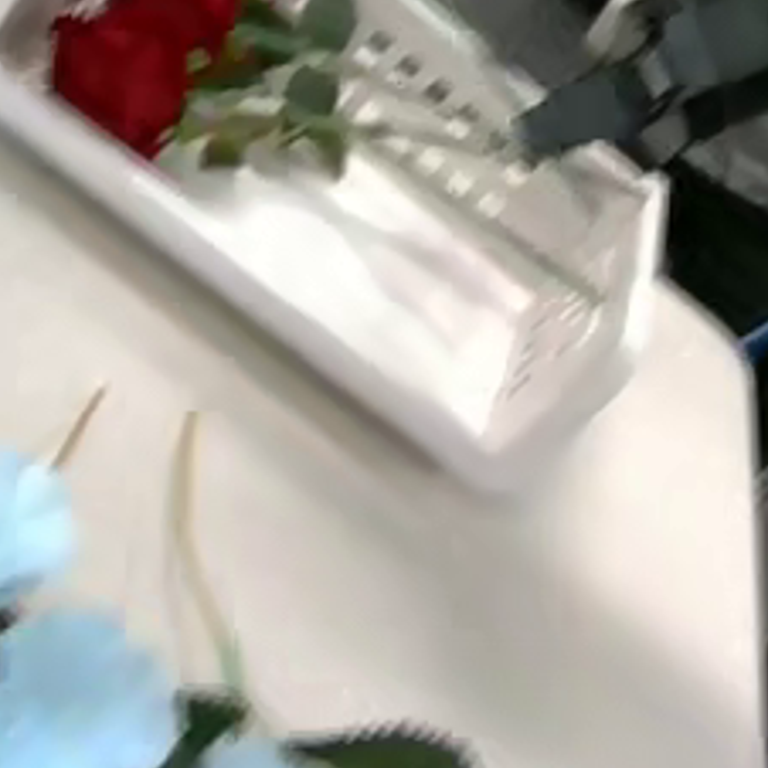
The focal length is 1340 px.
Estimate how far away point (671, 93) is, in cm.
56.6
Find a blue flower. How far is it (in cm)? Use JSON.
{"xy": [66, 718], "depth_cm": 34.6}
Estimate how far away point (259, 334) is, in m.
0.69
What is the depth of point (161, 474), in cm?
56.6
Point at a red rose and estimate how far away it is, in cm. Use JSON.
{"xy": [130, 83], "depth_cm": 64.6}
